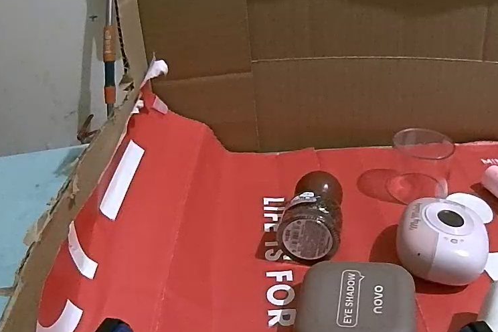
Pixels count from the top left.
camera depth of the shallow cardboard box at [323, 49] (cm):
25.3
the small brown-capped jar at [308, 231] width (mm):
29
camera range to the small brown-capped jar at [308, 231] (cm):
19.3
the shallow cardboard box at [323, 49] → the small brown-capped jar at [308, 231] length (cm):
12.9
